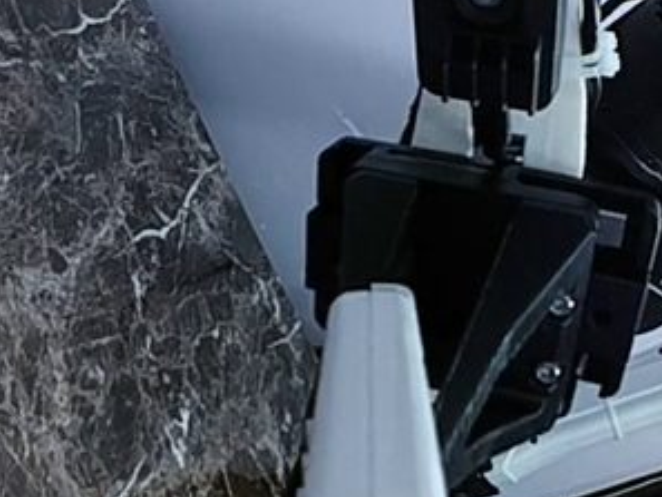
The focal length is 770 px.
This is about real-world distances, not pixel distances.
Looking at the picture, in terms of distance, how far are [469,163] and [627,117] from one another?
0.232ft

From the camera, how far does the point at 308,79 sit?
2.364ft

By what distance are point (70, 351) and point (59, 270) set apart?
47mm

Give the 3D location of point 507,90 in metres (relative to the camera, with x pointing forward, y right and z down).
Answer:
(0.182, 0.043, -0.039)

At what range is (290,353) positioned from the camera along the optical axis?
26.56 inches

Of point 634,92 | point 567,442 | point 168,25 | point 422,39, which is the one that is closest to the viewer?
point 422,39

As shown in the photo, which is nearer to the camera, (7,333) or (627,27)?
(627,27)

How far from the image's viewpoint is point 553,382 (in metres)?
0.199

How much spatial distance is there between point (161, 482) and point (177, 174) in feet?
0.843

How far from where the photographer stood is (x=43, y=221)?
0.417 metres

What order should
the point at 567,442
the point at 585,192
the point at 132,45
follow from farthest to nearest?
the point at 132,45, the point at 567,442, the point at 585,192

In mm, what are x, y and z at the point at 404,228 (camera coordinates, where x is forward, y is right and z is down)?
(192, 18, -5)

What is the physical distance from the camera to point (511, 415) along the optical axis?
0.628 ft

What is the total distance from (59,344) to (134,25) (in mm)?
327

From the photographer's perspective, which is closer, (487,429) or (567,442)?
(487,429)

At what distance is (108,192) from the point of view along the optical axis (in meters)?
0.493

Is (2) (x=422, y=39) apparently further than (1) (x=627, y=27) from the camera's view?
No

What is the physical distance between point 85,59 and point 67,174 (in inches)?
4.41

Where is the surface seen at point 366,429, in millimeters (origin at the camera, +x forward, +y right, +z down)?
(92, 4, 22)

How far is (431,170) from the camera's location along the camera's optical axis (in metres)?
0.212

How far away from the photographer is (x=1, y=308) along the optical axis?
35.9 cm

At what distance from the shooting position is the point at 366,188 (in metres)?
0.200

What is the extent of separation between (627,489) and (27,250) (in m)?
0.688
